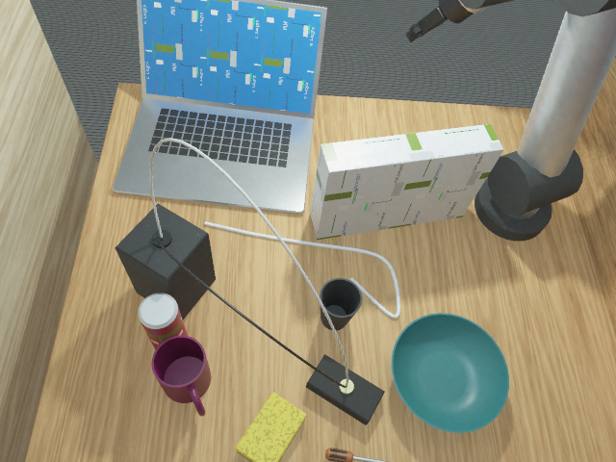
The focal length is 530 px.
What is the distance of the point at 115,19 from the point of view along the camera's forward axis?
2.378m

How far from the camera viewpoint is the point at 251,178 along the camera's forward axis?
3.291 ft

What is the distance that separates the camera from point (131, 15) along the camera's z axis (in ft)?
7.872

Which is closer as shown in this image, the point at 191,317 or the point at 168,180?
the point at 191,317

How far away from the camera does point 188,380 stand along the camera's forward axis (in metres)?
0.811

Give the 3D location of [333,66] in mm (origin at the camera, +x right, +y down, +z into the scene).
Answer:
(114, -727, 2341)

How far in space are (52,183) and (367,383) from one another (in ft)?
2.463

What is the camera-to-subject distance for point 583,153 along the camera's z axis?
1024 mm

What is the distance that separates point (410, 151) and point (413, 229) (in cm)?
21.2

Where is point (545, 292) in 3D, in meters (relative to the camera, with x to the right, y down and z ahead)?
(0.428, 0.110, 0.942)

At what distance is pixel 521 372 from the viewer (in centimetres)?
86.2

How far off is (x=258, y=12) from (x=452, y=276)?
0.605 m

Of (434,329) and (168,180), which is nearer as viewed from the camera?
(434,329)

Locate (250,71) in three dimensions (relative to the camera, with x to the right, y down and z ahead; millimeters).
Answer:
(-112, -314, 1047)

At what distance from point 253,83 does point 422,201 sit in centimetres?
41.6

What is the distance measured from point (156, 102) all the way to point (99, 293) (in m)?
0.417

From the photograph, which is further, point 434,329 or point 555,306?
point 555,306

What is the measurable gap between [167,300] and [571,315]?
687 millimetres

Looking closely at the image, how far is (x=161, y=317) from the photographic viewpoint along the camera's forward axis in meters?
0.724

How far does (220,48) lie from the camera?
1.026m

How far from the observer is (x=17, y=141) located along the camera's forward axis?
94.0 centimetres
